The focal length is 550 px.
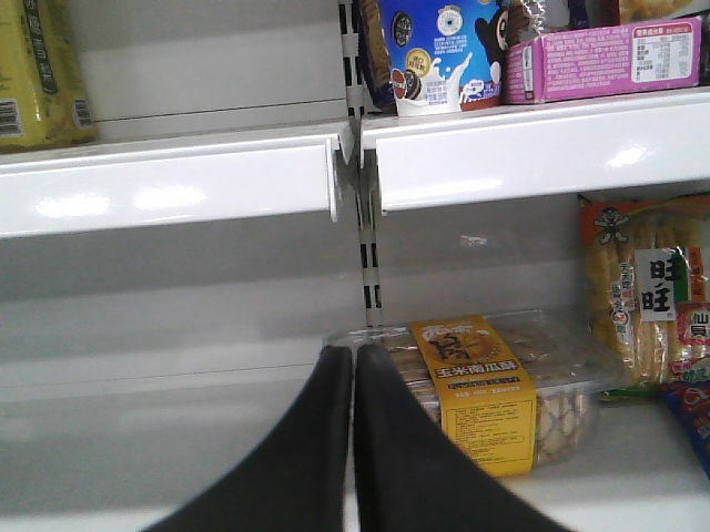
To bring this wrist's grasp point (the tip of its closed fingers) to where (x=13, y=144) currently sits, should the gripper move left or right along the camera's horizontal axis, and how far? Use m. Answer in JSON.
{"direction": "left", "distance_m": 0.281}

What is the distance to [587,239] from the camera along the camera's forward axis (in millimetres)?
565

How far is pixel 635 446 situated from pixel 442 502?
491 mm

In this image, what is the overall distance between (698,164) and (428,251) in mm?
403

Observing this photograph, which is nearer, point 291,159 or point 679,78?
point 291,159

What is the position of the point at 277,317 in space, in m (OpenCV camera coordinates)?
(-0.089, 0.078, 0.626)

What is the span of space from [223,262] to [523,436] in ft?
1.176

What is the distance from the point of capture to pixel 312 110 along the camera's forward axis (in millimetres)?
558

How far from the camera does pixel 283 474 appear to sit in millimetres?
69

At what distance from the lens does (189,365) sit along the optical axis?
64.2 centimetres

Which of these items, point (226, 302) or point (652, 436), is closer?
point (652, 436)

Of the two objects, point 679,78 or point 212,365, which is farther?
point 212,365

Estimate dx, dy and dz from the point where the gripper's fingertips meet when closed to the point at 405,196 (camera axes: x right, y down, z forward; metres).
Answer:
(0.019, -0.050, 0.088)

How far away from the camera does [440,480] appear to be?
69 mm

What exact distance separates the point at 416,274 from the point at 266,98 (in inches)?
9.72

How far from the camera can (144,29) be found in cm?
54.4

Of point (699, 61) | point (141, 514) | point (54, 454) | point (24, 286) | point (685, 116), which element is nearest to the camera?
point (685, 116)

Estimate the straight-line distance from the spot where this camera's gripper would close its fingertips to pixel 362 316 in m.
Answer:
0.505

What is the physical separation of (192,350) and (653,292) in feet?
1.623

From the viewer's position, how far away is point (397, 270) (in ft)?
2.002

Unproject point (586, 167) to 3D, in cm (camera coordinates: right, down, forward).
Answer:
(8.6, -3.0, 20.6)

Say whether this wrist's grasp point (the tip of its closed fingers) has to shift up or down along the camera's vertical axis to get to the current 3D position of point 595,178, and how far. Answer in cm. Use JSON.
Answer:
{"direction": "up", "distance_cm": 5.6}

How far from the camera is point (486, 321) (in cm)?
52.8

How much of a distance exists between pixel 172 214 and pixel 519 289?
1.522ft

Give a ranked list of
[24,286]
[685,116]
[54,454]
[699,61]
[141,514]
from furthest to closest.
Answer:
[24,286]
[54,454]
[141,514]
[699,61]
[685,116]

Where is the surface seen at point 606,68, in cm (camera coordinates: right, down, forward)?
(12.9, -9.4, 28.5)

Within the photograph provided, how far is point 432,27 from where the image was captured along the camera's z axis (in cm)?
31.9
